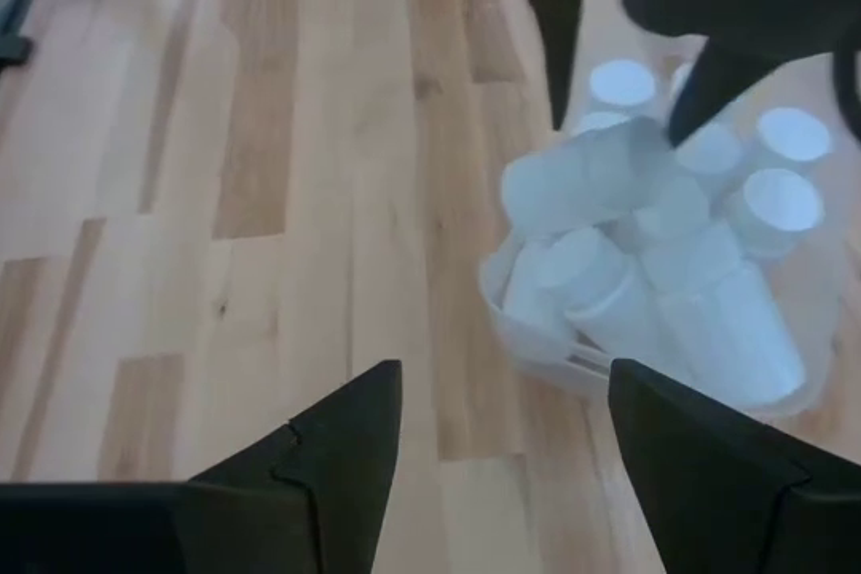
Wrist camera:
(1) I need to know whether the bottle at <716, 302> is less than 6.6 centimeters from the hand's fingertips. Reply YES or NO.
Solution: NO
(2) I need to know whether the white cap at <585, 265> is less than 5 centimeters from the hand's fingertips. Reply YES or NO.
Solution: NO
